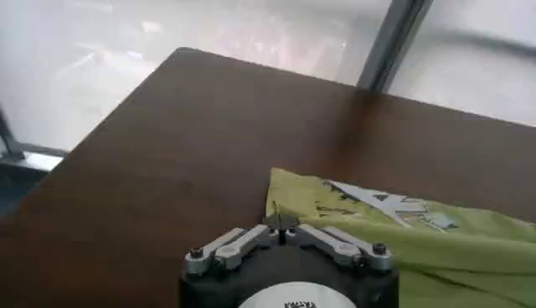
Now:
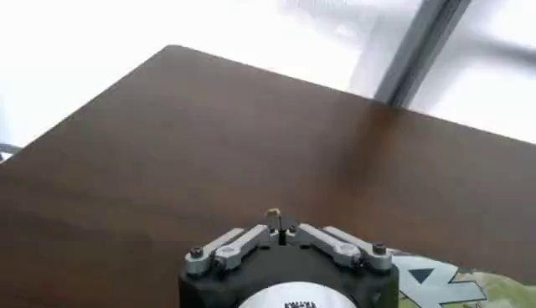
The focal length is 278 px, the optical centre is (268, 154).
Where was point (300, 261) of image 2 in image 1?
on the gripper
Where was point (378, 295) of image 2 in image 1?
on the gripper
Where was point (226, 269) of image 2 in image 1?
on the gripper
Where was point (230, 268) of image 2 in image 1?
on the gripper
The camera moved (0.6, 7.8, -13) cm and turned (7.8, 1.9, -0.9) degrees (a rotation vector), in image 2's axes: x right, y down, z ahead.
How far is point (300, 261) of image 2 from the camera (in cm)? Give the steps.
Match in image 1: it moves with the camera, so can't triangulate
Depth by eye ~ 12.6 cm
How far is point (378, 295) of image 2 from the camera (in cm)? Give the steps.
Match in image 1: it moves with the camera, so can't triangulate
Depth by eye ~ 10.9 cm
